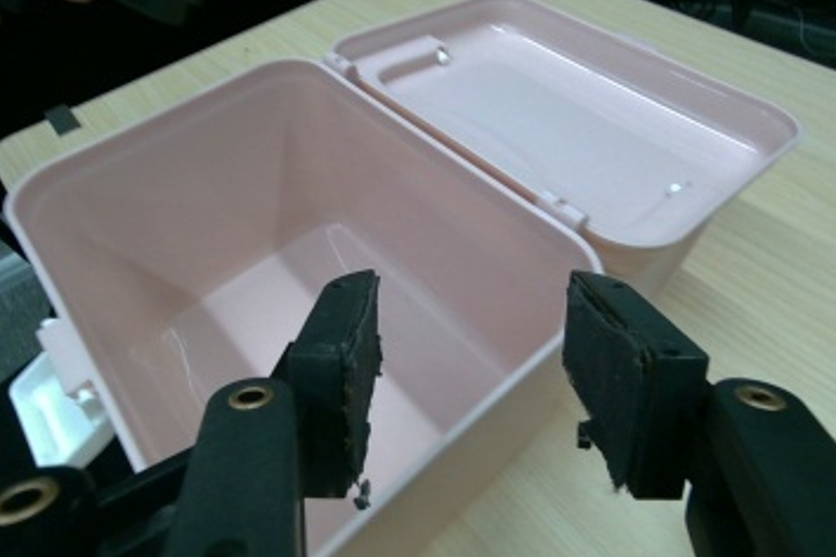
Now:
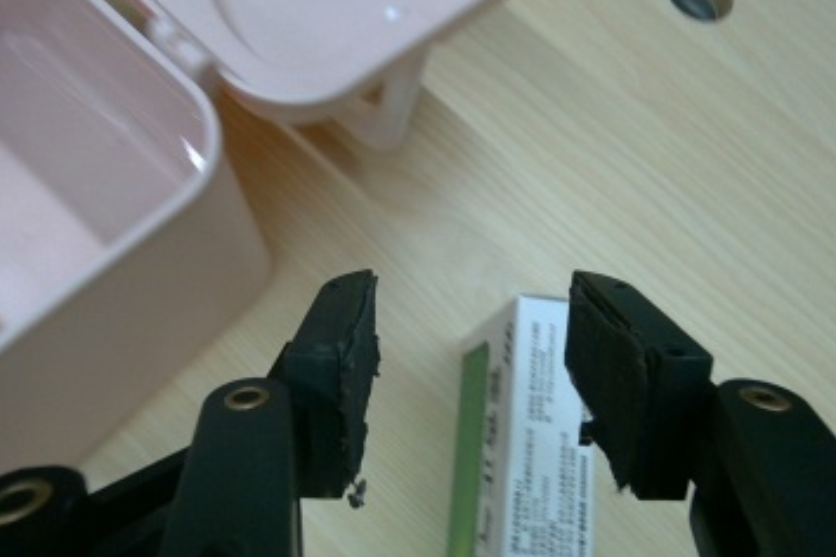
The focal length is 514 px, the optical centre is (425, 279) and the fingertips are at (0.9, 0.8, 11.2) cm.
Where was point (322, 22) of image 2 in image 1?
[619, 197]
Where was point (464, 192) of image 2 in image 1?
[714, 343]
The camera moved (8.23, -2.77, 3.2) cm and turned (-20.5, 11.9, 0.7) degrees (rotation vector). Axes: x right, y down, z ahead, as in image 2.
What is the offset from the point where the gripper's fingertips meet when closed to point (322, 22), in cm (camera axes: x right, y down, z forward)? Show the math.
In image 1: (619, 197)
Lens distortion: small
With the camera's turn undone = (619, 197) rotated by (20.5, -11.9, -0.7) degrees = (518, -4)
Shift in x = 518 - 322 = 196 px
Pixels from centre = 518 - 425 = 93 px
Depth = (focal length * move right - pixels from centre * move ahead) / shift = (514 * 8.23 - 93 * 3.2) / 196 = (4230.22 - 297.6) / 196 = 3932.62 / 196 = 20.1 cm
Right of the camera = (x - centre x) * depth / focal length = (322 - 425) * 20.1 / 514 = -4.0 cm
Down from the camera = (y - centre y) * depth / focal length = (22 - 279) * 20.1 / 514 = -10.1 cm
From the fingertips = (right, down, depth) - fingertips = (-4.0, -10.1, 20.1) - (0.9, 0.8, 11.2) = (-4.9, -10.9, 8.9) cm
Between the fingers? no
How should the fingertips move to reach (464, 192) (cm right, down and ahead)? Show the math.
In image 1: (714, 343)
Lens distortion: small
With the camera's turn undone = (714, 343) rotated by (20.5, -11.9, -0.7) degrees = (590, 156)
Shift in x = 590 - 464 = 126 px
Pixels from centre = 590 - 425 = 165 px
Depth = (focal length * move right - pixels from centre * move ahead) / shift = (514 * 8.23 - 165 * 3.2) / 126 = (4230.22 - 528) / 126 = 3702.22 / 126 = 29.4 cm
Right of the camera = (x - centre x) * depth / focal length = (464 - 425) * 29.4 / 514 = 2.2 cm
Down from the camera = (y - centre y) * depth / focal length = (192 - 279) * 29.4 / 514 = -5.0 cm
From the fingertips = (right, down, depth) - fingertips = (2.2, -5.0, 29.4) - (0.9, 0.8, 11.2) = (1.3, -5.8, 18.2) cm
Between the fingers? no
